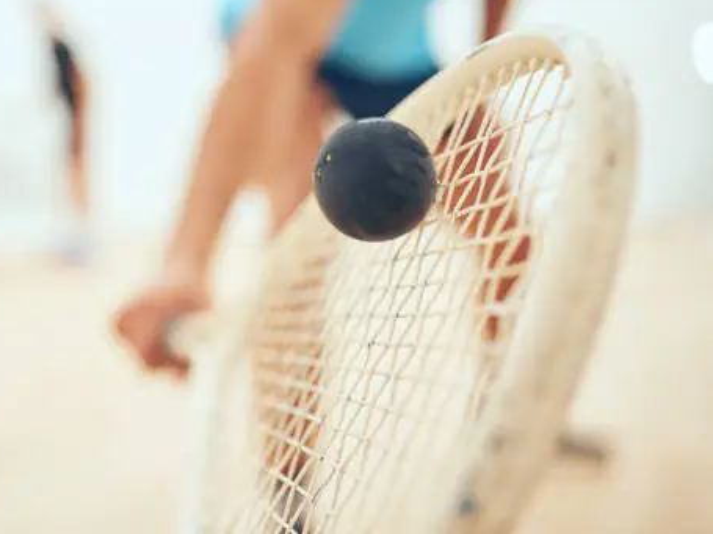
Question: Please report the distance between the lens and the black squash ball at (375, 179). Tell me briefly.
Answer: About 358 mm from the camera.

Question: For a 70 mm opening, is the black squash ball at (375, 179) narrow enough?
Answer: yes

